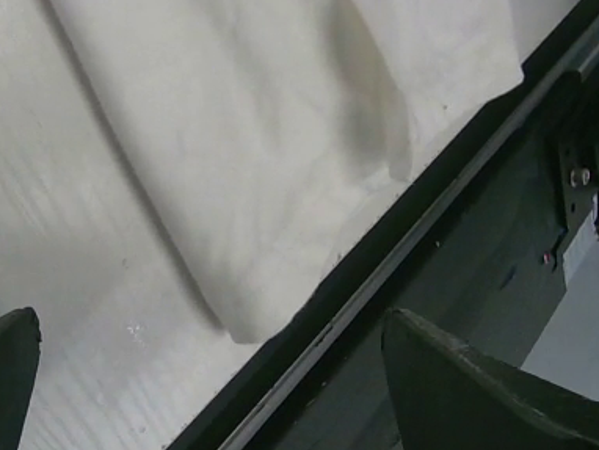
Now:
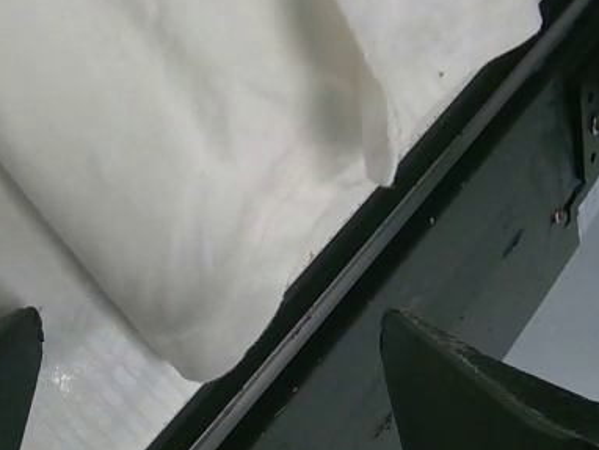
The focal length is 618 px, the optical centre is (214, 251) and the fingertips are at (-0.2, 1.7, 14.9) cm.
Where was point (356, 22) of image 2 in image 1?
[381, 48]
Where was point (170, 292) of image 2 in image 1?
[231, 256]
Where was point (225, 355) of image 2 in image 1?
[275, 317]
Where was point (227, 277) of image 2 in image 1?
[278, 250]
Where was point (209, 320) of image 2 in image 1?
[264, 282]
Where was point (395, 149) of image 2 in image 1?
[414, 153]
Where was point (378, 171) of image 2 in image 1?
[401, 170]
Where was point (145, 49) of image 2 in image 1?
[222, 50]
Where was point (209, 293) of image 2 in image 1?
[263, 261]
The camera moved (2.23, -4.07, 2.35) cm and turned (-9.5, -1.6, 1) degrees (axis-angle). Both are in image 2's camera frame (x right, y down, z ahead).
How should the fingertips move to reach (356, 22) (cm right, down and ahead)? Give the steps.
Same point in image 1: (381, 48)
Lens distortion: small
Corrected for the turn = (381, 48) rotated by (9.5, 1.6, -1) degrees = (408, -79)
Parallax in y = -79 − 22 = -101 px
Pixels from centre = -79 − 251 = -330 px
Depth = (focal length × move down − pixels from centre × move ahead) / parallax = (618 × (-4.07) − (-330) × 2.35) / (-101) = (-2515.26 − (-775.5)) / (-101) = -1739.76 / (-101) = 17.2 cm
Right of the camera = (x − centre x) × depth / focal length = (356 − 214) × 17.2 / 618 = 4.0 cm
Down from the camera = (y − centre y) × depth / focal length = (22 − 251) × 17.2 / 618 = -6.4 cm
From the fingertips = (right, down, depth) − fingertips = (4.0, -6.4, 17.2) − (-0.2, 1.7, 14.9) = (4.2, -8.1, 2.3) cm
Would the fingertips close on that exact spot? no
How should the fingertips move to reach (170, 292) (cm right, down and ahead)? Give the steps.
Same point in image 1: (231, 256)
Lens distortion: small
Corrected for the turn = (231, 256) rotated by (9.5, 1.6, -1) degrees = (248, 152)
Parallax in y = 152 − 292 = -140 px
Pixels from centre = 152 − 251 = -99 px
Depth = (focal length × move down − pixels from centre × move ahead) / parallax = (618 × (-4.07) − (-99) × 2.35) / (-140) = (-2515.26 − (-232.65)) / (-140) = -2282.61 / (-140) = 16.3 cm
Right of the camera = (x − centre x) × depth / focal length = (170 − 214) × 16.3 / 618 = -1.2 cm
Down from the camera = (y − centre y) × depth / focal length = (292 − 251) × 16.3 / 618 = 1.1 cm
From the fingertips = (right, down, depth) − fingertips = (-1.2, 1.1, 16.3) − (-0.2, 1.7, 14.9) = (-1.0, -0.6, 1.4) cm
Would the fingertips close on that exact spot? maybe
